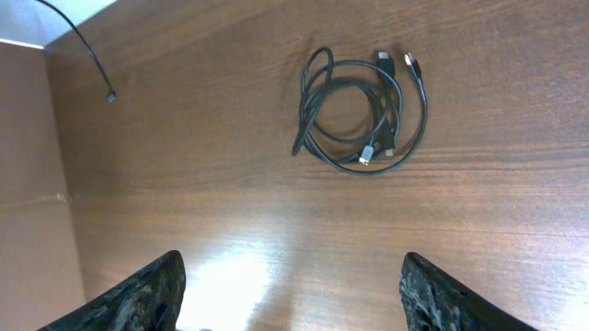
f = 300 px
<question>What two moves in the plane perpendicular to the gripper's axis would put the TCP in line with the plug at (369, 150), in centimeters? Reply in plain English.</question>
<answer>In the gripper's frame, pointing the fingers straight at the plug at (369, 150) calls for a shift of 9.9 centimeters right and 7.4 centimeters down.</answer>
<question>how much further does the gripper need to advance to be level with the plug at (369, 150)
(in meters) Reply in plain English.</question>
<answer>The plug at (369, 150) lies ahead of the gripper tips, along the gripper axis, by 0.292 meters.</answer>
